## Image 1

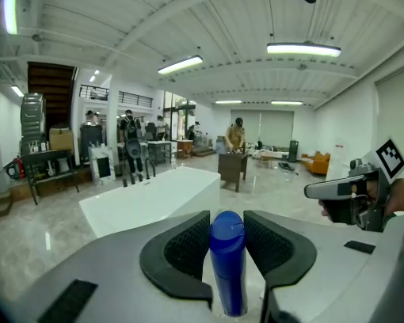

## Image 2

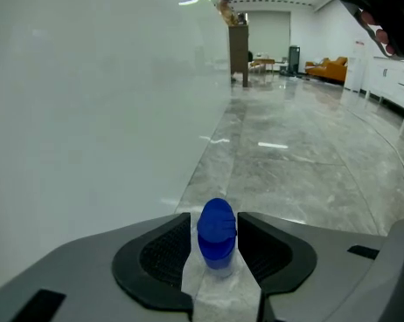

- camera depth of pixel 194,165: 1.4ft
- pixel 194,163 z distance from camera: 1.4ft
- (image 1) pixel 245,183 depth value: 9.0ft
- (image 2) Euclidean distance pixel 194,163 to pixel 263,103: 2.7ft
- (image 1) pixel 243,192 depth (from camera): 7.5ft
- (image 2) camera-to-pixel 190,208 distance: 1.1ft
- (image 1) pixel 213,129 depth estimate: 18.3ft
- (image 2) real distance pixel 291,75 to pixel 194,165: 14.0ft
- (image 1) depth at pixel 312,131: 12.7ft
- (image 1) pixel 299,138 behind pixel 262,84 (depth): 3.8ft
